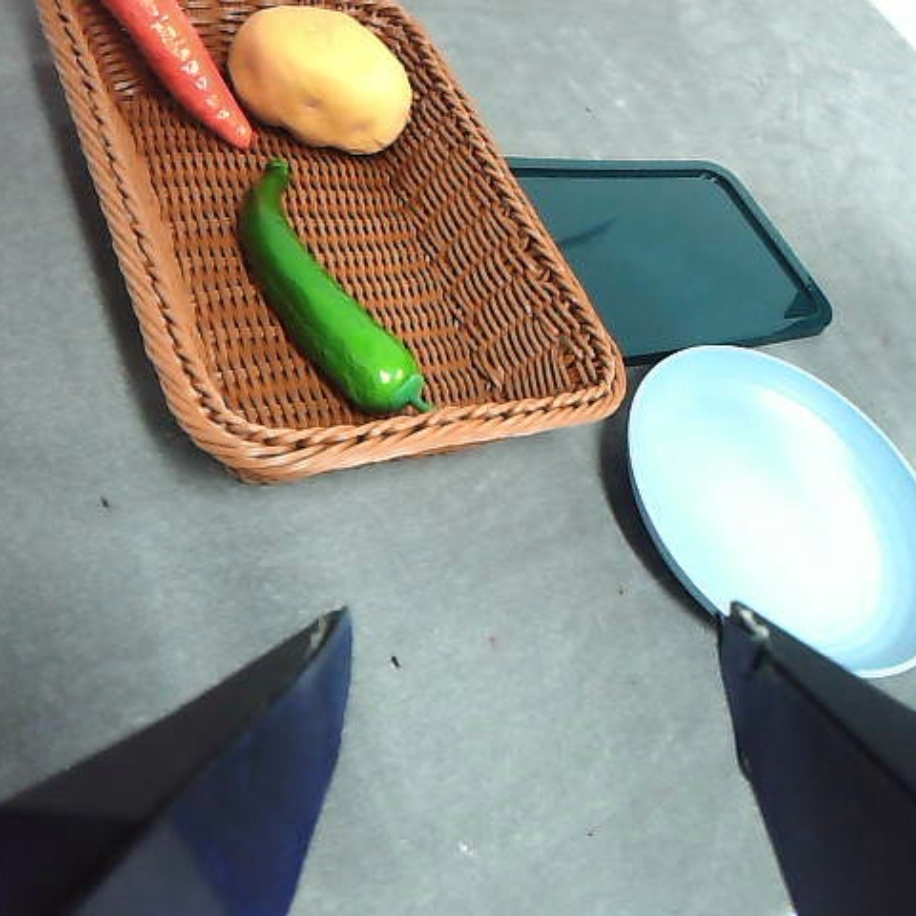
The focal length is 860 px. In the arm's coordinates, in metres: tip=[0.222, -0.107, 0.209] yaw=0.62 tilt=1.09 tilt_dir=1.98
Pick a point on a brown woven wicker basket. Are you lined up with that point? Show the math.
Brown woven wicker basket: at (542, 315)
Going straight down, the gripper lands: below the picture
Error right in the picture ≈ 0.059 m
Error up in the picture ≈ 0.251 m
Picture right, in the arm's axes = (cos(yaw), sin(yaw)) = (cos(0.62), sin(0.62)) = (0.814, 0.581)
Picture up, in the arm's axes = (-sin(yaw), cos(yaw)) = (-0.581, 0.814)
Move = error right × picture right + error up × picture up = 0.059 × (0.814, 0.581) + 0.251 × (-0.581, 0.814) = (-0.098, 0.239) m
New position = tip + move = (0.222, -0.107) + (-0.098, 0.239) = (0.124, 0.132) m
Distance to move = √((-0.098)² + 0.239²) = 0.258 m
Lined up (within 0.02 m)? 0.258 ≥ 0.02, so no
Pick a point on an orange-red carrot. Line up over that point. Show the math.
Orange-red carrot: at (176, 58)
Going straight down, the gripper lands: below the picture
Error right in the picture ≈ -0.128 m
Error up in the picture ≈ 0.331 m
Picture right, in the arm's axes = (cos(yaw), sin(yaw)) = (cos(0.62), sin(0.62)) = (0.814, 0.581)
Picture up, in the arm's axes = (-sin(yaw), cos(yaw)) = (-0.581, 0.814)
Move = error right × picture right + error up × picture up = -0.128 × (0.814, 0.581) + 0.331 × (-0.581, 0.814) = (-0.297, 0.195) m
New position = tip + move = (0.222, -0.107) + (-0.297, 0.195) = (-0.075, 0.088) m
Distance to move = √((-0.297)² + 0.195²) = 0.355 m
Lined up already (within 0.02 m)? 0.355 ≥ 0.02, so no
